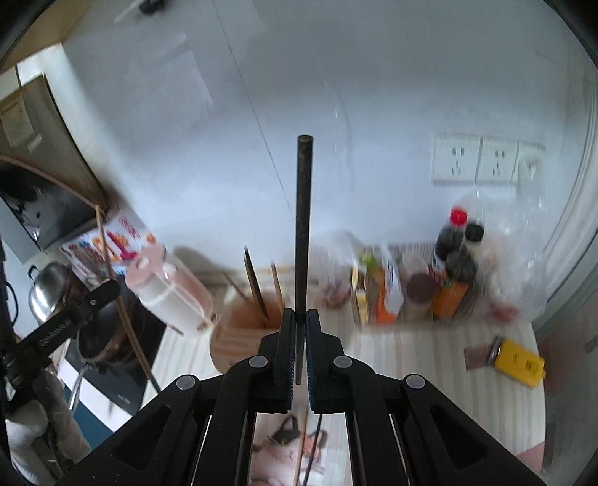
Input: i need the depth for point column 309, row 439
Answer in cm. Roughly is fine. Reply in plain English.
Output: Close to 34 centimetres.
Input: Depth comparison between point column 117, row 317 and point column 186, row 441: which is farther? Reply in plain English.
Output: Probably point column 117, row 317.
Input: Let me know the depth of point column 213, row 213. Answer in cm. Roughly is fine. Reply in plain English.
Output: Somewhere near 50 centimetres.
